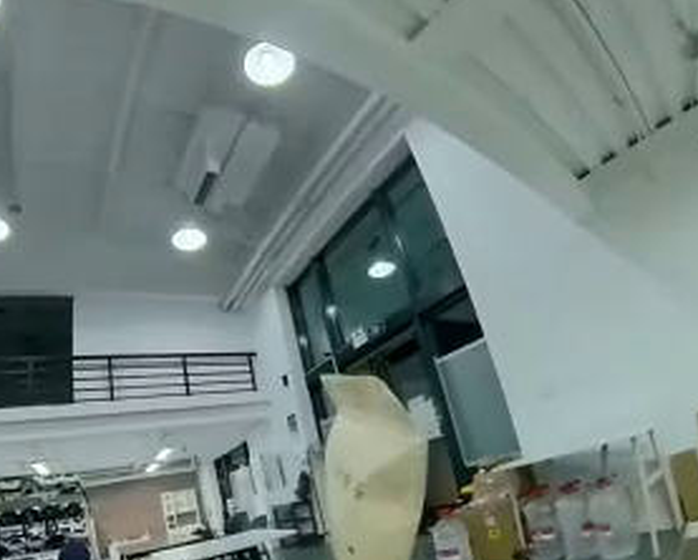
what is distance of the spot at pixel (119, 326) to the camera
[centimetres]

Approximately 617.6 centimetres.

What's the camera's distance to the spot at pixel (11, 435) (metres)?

Approximately 4.087 metres.

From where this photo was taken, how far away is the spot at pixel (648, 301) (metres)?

Approximately 2.445 metres.

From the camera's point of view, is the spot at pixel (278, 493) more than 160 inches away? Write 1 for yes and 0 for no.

1

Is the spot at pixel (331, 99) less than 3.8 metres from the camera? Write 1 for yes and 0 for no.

0

